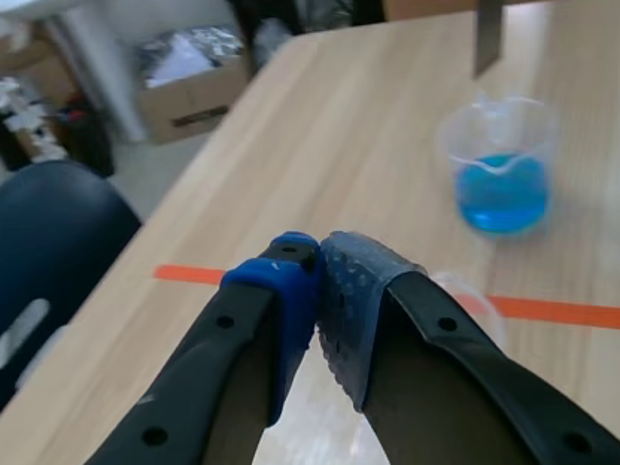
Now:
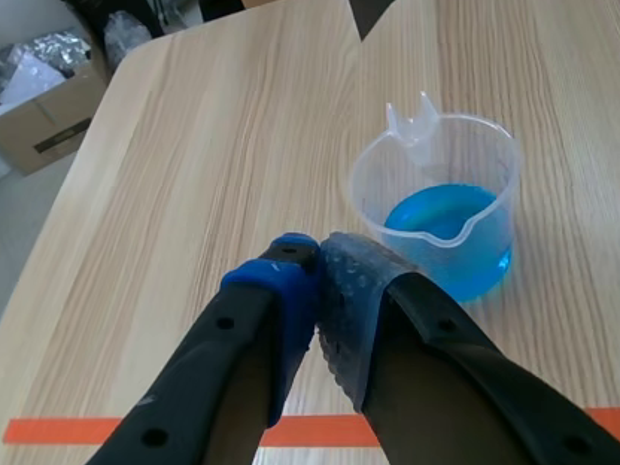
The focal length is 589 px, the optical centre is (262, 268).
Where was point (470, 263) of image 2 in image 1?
[513, 202]
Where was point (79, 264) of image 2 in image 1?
[225, 177]
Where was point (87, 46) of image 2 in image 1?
[238, 43]
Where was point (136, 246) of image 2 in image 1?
[271, 171]
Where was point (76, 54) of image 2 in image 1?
[227, 48]
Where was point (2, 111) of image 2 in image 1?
[152, 84]
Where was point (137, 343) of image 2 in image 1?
[261, 230]
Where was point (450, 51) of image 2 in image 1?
[546, 73]
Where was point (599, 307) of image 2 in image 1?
[599, 248]
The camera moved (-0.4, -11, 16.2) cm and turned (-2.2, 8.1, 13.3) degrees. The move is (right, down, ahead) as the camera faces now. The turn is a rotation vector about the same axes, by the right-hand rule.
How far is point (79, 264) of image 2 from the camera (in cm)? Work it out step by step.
In image 1: (225, 177)
Lens distortion: small
With the camera's turn undone = (225, 177) rotated by (2.2, -8.1, -13.3) degrees = (117, 173)
Parallax in y = 173 − 264 = -91 px
Pixels from centre = 173 − 268 = -95 px
Depth = (focal length × move down − pixels from centre × move ahead) ÷ parallax = (589 × (-11) − (-95) × 16.2) ÷ (-91) = (-6479 − (-1539)) ÷ (-91) = -4940 ÷ (-91) = 54.3 cm
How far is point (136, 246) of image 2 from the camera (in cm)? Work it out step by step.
In image 1: (271, 171)
Lens distortion: small
With the camera's turn undone = (271, 171) rotated by (2.2, -8.1, -13.3) degrees = (162, 157)
Parallax in y = 157 − 246 = -89 px
Pixels from centre = 157 − 268 = -111 px
Depth = (focal length × move down − pixels from centre × move ahead) ÷ parallax = (589 × (-11) − (-111) × 16.2) ÷ (-89) = (-6479 − (-1798.2)) ÷ (-89) = -4680.8 ÷ (-89) = 52.6 cm
